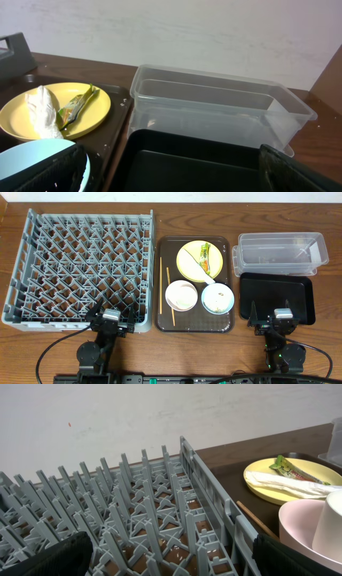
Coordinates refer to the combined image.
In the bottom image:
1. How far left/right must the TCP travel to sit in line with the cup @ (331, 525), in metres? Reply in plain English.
Relative to the jaws, the side-to-side position of the cup @ (331, 525) is 0.182 metres to the right.
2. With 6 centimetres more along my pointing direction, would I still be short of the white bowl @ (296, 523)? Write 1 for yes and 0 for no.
1
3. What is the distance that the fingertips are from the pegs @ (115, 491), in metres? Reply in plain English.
The gap from the gripper tips to the pegs @ (115, 491) is around 0.243 metres.
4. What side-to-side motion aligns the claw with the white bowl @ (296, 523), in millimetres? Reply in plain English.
Measured sideways from the fingers, the position of the white bowl @ (296, 523) is 197 millimetres to the right.
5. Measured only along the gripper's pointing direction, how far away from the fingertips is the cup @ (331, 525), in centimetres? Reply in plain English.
The remaining forward travel before the fingers are even with the cup @ (331, 525) is 8.3 centimetres.
